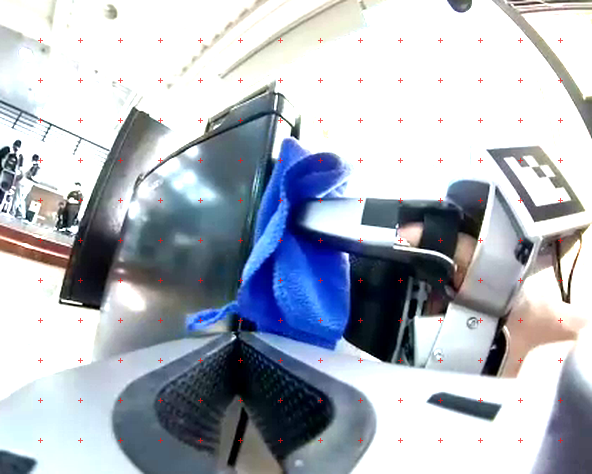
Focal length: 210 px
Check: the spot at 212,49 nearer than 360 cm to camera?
Yes
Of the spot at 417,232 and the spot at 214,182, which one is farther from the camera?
The spot at 214,182
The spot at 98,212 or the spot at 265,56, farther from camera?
The spot at 265,56
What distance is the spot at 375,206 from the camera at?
Approx. 12.8 cm
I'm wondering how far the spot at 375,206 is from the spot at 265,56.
Approx. 243.2 cm
